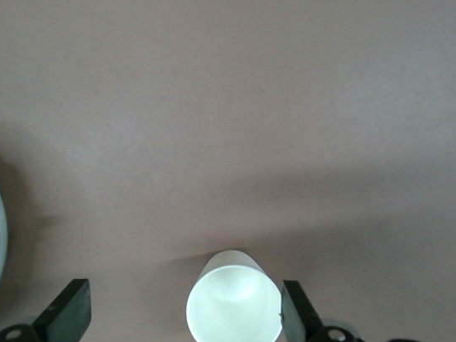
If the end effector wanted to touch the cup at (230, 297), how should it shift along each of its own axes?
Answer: right by 3.5 centimeters / down by 7.8 centimeters / forward by 16.2 centimeters
